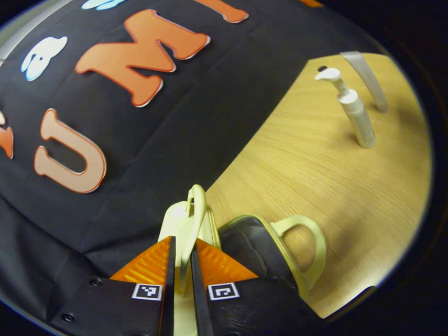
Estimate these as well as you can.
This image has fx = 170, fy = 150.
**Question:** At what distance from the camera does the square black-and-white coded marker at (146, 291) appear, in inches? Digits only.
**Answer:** 2.2

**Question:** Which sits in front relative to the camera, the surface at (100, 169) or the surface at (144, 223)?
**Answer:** surface at (100, 169)

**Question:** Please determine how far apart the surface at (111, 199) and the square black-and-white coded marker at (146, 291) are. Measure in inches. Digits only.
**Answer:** 25.8

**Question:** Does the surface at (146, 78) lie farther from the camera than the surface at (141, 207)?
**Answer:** No

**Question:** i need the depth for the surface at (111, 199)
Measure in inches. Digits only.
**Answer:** 21.9

